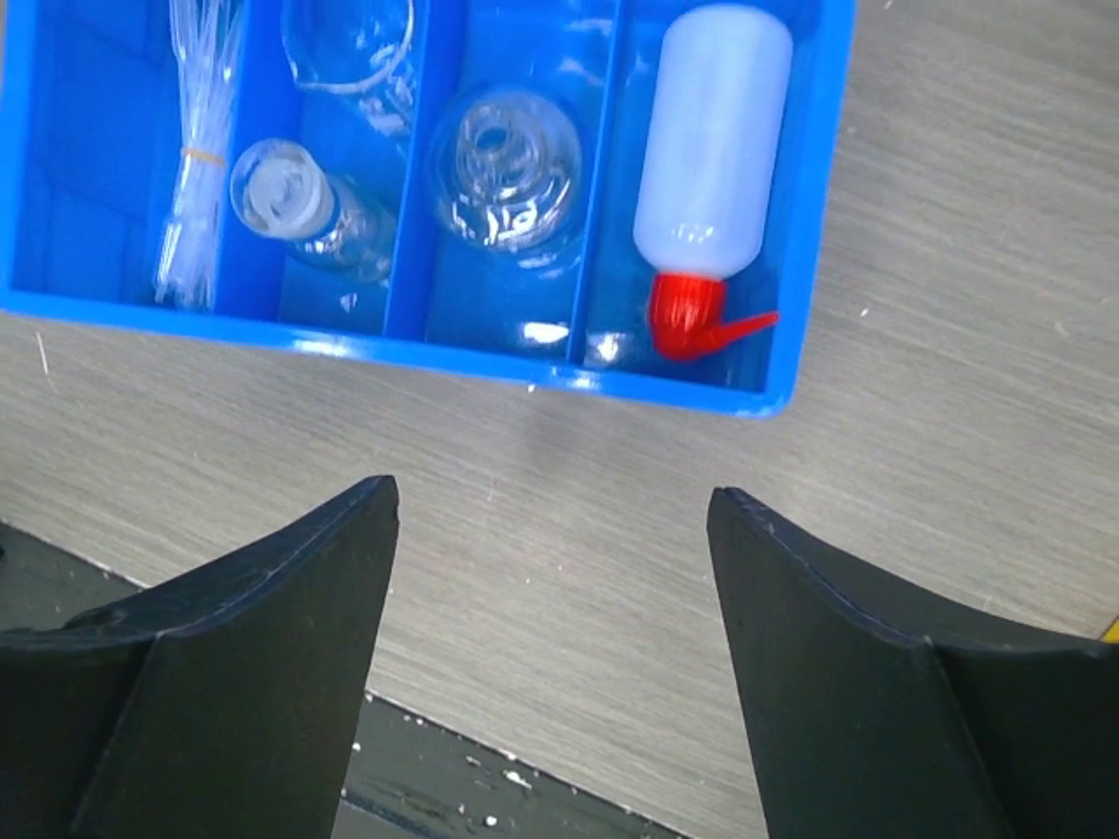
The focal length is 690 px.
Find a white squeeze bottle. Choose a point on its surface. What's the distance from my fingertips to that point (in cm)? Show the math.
Where the fingertips would meet: at (549, 501), depth ≈ 14.9 cm
White squeeze bottle: at (724, 53), depth ≈ 28.8 cm
Forward = object depth − fingertip depth = 28.8 − 14.9 = 13.9 cm
Right of the fingertips ≈ 7.2 cm
Down from the fingertips ≈ -17.3 cm
Straight-line distance = √(forward² + right² + down²) = √(13.9² + 7.2² + (-17.3)²) = 23.3 cm
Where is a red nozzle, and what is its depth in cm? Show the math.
Location: (686, 305)
Edges: (710, 353), (716, 279)
Span in the image = √((716 − 710)² + (353 − 279)²) = 74 px
Physical span ≈ 3.4 cm
Distance = focal length × physical span ÷ span in the image = 690 × 3.4 ÷ 74 = 31.7 cm
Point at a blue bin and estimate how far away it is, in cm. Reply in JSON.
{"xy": [91, 83], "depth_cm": 32.3}
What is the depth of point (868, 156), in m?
0.340
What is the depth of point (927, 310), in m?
0.341
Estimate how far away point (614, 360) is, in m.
0.353
